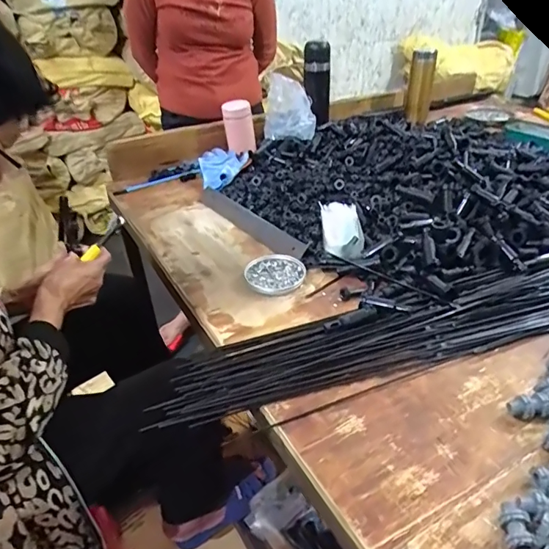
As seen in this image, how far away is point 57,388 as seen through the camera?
0.598 m

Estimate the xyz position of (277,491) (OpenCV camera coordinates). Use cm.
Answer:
(0.7, 44.5, 94.9)

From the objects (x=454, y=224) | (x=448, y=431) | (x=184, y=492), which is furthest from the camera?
(x=184, y=492)

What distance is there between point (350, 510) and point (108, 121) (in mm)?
2105

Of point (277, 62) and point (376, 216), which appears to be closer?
point (376, 216)

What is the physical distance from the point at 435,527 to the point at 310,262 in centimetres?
40.7

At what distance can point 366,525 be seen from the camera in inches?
15.44

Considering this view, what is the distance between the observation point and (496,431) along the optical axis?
460 millimetres

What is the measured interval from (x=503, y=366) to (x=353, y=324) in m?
0.176

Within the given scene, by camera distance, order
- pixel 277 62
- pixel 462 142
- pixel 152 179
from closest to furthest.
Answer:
pixel 462 142
pixel 152 179
pixel 277 62

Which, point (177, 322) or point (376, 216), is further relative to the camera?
point (177, 322)

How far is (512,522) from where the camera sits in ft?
1.216

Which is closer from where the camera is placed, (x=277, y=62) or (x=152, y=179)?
(x=152, y=179)

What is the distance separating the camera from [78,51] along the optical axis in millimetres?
2032

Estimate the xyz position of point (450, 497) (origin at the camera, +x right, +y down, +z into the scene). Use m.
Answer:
(0.155, 0.196, 0.408)

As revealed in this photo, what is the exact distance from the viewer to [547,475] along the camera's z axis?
40.1 centimetres

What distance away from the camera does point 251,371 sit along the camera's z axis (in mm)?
538

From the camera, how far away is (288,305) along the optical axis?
0.644m

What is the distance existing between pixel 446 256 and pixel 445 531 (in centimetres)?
37.9

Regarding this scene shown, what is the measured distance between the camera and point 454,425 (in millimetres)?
469

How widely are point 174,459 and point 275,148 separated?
79.2 cm

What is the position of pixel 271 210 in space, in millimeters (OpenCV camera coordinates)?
(-6, -117, 842)

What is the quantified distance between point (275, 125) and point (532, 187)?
0.572 m
